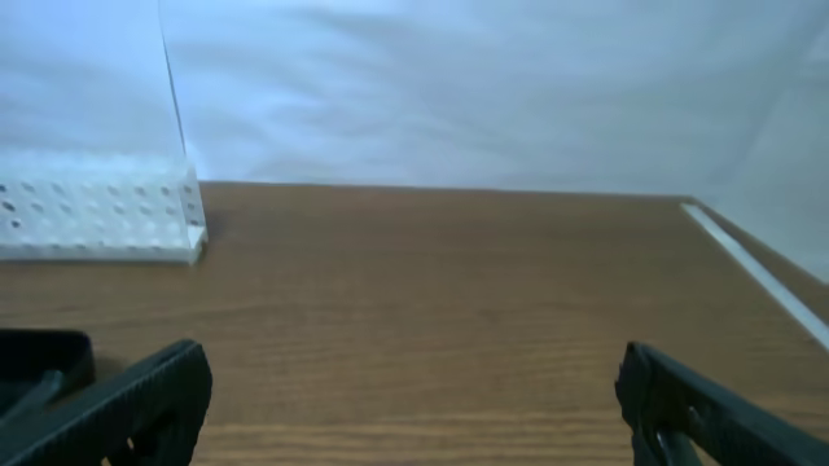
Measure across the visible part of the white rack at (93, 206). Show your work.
Real span ≈ 10.2 cm
Edge pixels: (102, 259), (104, 154)
Span in pixels = sqrt((104 - 102)^2 + (259 - 154)^2) = 105 px
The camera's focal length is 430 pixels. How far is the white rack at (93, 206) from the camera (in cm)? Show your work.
Distance = focal length * real span / span in pixels = 430 * 10.2 / 105 = 41.8 cm
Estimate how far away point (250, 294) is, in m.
0.392
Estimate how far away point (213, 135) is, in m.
0.554
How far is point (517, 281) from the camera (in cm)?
44.6
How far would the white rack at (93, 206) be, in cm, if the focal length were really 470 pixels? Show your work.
Distance = focal length * real span / span in pixels = 470 * 10.2 / 105 = 45.7 cm
